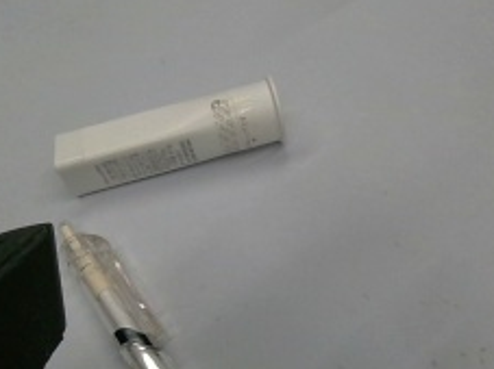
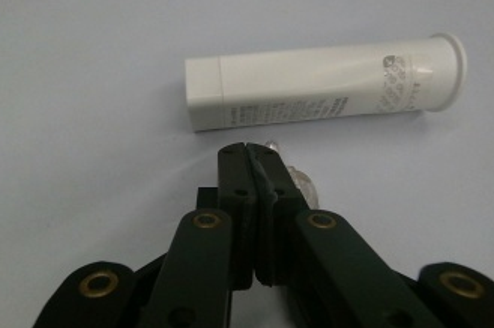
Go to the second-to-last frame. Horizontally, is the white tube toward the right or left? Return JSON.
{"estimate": "left"}
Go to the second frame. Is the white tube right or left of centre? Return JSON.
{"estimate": "right"}
